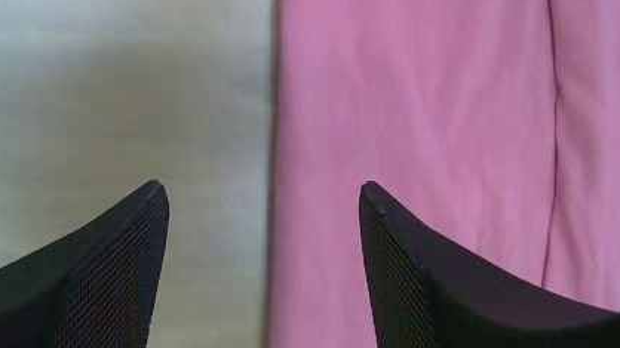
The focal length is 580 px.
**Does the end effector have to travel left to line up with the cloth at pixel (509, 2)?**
no

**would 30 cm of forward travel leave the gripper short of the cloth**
no

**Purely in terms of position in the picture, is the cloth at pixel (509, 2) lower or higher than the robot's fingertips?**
higher

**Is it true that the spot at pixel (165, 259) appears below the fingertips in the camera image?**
yes

